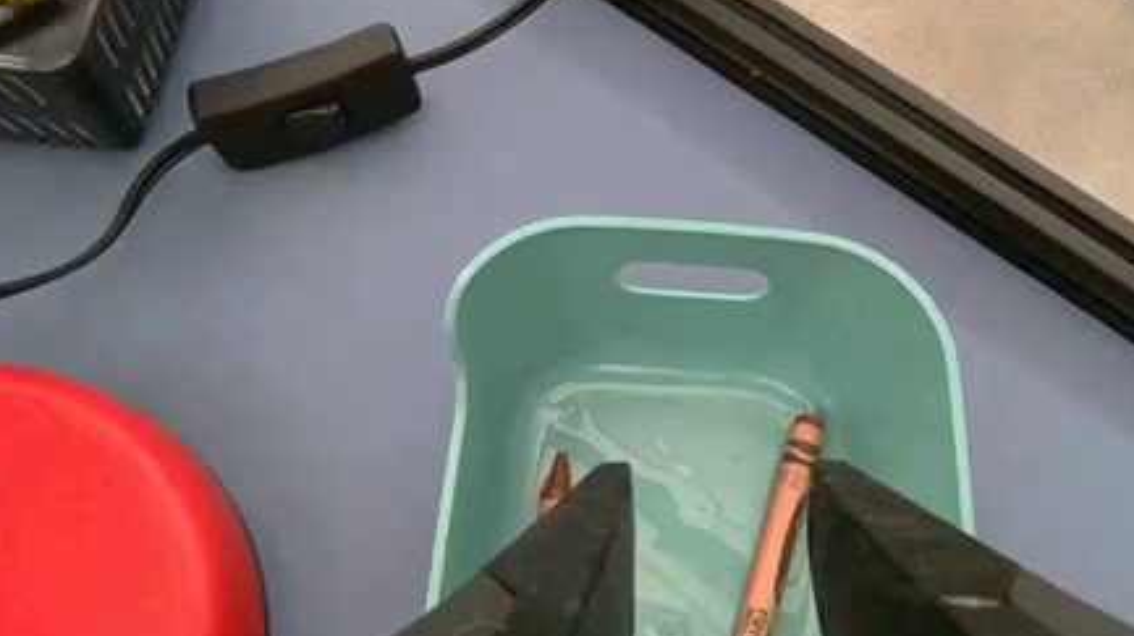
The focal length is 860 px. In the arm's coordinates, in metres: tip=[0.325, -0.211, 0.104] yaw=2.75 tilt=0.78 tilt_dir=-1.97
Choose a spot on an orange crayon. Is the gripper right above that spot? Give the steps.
Orange crayon: pixel (758, 598)
Going straight down, the gripper lands at: (685, 626)
Gap right in the picture ≈ 0.017 m
Gap up in the picture ≈ 0.006 m
Picture right, in the arm's axes = (cos(yaw), sin(yaw)) = (cos(2.75), sin(2.75)) = (-0.924, 0.382)
Picture up, in the arm's axes = (-sin(yaw), cos(yaw)) = (-0.382, -0.924)
Move = gap right × picture right + gap up × picture up = 0.017 × (-0.924, 0.382) + 0.006 × (-0.382, -0.924) = (-0.018, 0.001) m
Target = tip + move = (0.325, -0.211) + (-0.018, 0.001) = (0.307, -0.210) m
Distance to move = √((-0.018)² + 0.001²) = 0.018 m
Lined up (within 0.02 m)? 0.018 < 0.02, so yes
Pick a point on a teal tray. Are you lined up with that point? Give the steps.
Teal tray: pixel (891, 333)
Going straight down, the gripper lands at: (685, 626)
Gap right in the picture ≈ 0.044 m
Gap up in the picture ≈ 0.056 m
Picture right, in the arm's axes = (cos(yaw), sin(yaw)) = (cos(2.75), sin(2.75)) = (-0.924, 0.382)
Picture up, in the arm's axes = (-sin(yaw), cos(yaw)) = (-0.382, -0.924)
Move = gap right × picture right + gap up × picture up = 0.044 × (-0.924, 0.382) + 0.056 × (-0.382, -0.924) = (-0.062, -0.035) m
Target = tip + move = (0.325, -0.211) + (-0.062, -0.035) = (0.263, -0.246) m
Distance to move = √((-0.062)² + (-0.035)²) = 0.071 m
Lined up (within 0.02 m)? 0.071 ≥ 0.02, so no
